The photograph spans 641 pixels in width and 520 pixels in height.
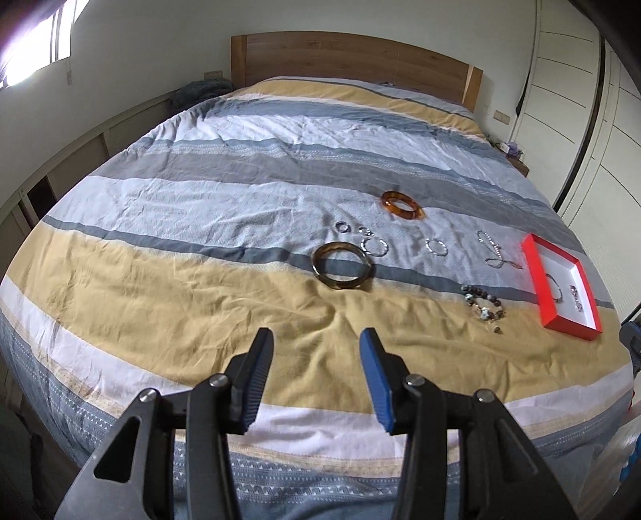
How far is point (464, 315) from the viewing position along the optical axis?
28.6 centimetres

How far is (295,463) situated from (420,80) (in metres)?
2.025

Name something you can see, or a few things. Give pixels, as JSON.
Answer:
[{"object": "dark bangle", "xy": [341, 265]}, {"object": "amber bangle", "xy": [402, 205]}]

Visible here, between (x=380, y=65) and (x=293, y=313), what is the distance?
1826 mm

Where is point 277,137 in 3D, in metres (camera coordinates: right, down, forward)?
(-0.116, -0.380, 0.630)

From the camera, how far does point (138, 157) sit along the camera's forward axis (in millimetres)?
550

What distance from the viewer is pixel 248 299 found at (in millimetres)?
277

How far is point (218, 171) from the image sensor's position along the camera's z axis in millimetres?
485

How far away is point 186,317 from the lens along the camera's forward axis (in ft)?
0.834

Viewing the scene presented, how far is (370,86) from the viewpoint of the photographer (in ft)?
3.835

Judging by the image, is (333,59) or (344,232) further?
(333,59)

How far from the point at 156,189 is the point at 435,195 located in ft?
2.006

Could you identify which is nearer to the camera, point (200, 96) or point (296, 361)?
point (296, 361)

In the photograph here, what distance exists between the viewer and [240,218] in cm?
36.9

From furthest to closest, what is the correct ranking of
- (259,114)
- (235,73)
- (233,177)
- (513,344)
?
1. (235,73)
2. (259,114)
3. (233,177)
4. (513,344)

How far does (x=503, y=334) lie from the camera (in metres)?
0.264

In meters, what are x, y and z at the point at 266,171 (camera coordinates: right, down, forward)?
(-0.108, -0.208, 0.488)
